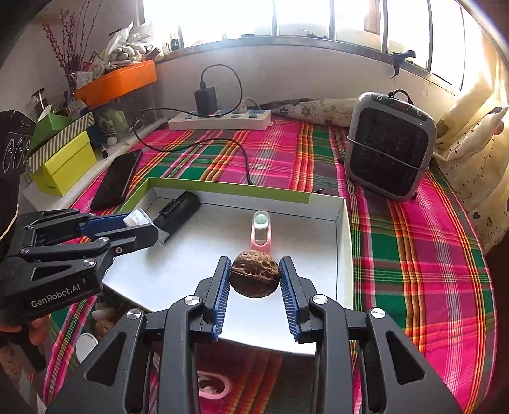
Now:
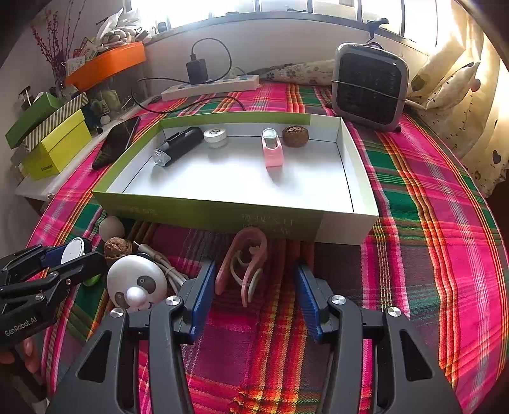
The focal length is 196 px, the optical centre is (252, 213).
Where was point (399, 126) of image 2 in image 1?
[415, 192]
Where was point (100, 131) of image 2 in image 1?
[105, 155]
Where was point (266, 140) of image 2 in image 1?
[256, 230]
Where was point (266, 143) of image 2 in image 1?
[255, 234]
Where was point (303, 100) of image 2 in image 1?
[314, 149]
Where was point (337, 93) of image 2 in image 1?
[351, 154]
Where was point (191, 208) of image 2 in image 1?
hidden
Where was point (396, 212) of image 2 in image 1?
hidden
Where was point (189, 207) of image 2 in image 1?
hidden
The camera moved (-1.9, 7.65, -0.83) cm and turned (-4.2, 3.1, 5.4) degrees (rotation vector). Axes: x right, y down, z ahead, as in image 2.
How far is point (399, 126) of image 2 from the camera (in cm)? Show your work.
In image 1: (415, 192)
Lens distortion: too large to triangulate
Depth: about 23.9 cm
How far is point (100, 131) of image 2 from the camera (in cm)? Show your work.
In image 1: (105, 155)
Lens distortion: too large to triangulate
Depth: about 37.0 cm
